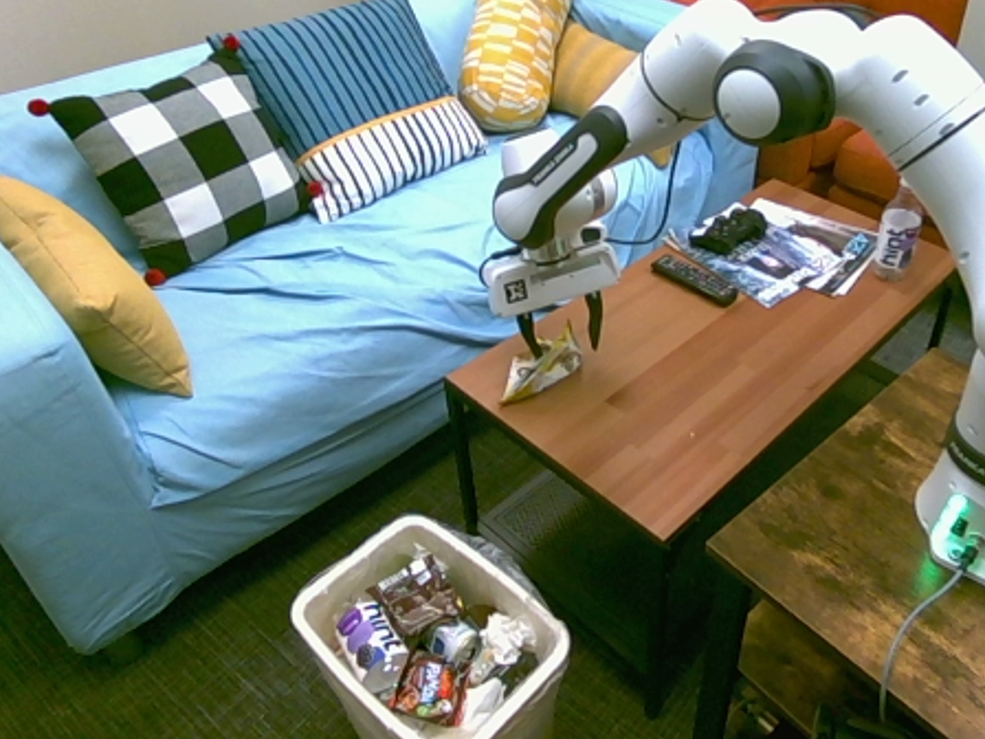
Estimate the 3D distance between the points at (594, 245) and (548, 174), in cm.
24.5
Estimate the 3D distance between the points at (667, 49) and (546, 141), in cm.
29.3
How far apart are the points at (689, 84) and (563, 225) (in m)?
0.270
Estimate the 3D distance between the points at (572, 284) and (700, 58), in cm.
47.0
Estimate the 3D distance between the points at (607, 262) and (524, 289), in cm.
13.2
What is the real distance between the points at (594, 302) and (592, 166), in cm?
35.1
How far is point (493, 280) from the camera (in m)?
1.243
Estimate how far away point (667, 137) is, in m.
0.999
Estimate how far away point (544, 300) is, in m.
1.280
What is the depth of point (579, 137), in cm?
100.9
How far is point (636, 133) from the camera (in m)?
0.986
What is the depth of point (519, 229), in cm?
109.7
